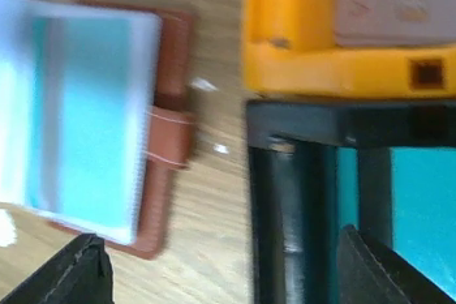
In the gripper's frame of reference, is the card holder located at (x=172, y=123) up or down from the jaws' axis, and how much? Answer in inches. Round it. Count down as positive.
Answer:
1
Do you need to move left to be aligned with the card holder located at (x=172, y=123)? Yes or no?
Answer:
yes
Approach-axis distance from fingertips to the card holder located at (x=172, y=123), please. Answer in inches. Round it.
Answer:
4
